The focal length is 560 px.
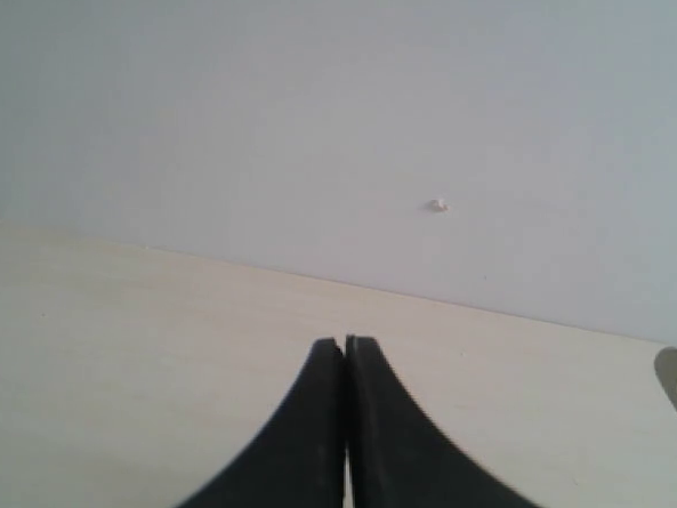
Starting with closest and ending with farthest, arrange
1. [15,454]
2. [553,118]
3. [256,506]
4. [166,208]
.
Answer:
1. [256,506]
2. [15,454]
3. [553,118]
4. [166,208]

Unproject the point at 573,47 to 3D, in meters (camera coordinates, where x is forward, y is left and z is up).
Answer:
(0.561, -0.236, 0.208)

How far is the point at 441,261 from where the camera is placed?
684 mm

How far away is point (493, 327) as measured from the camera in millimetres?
681

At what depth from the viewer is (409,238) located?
0.670m

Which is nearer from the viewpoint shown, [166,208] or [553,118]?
[553,118]

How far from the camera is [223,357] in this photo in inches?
20.37

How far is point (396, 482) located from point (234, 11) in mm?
570

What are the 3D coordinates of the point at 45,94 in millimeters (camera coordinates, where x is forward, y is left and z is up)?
(605, 317, 173)

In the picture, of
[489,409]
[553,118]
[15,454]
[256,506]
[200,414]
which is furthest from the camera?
[553,118]

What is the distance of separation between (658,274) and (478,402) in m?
0.311

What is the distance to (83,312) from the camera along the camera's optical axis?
543mm

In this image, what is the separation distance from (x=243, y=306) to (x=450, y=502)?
1.839 ft

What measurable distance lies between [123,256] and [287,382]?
286 millimetres

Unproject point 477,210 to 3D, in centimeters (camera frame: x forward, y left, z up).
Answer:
(65.0, -16.1, 5.0)

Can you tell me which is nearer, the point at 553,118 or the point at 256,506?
the point at 256,506

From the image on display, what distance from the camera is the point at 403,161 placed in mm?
625

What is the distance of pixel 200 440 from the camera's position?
0.422 meters

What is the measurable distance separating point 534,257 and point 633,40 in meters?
0.254

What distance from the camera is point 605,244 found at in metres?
0.663

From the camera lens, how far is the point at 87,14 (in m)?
0.564

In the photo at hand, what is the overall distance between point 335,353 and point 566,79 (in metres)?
0.560

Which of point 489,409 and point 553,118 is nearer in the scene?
point 489,409
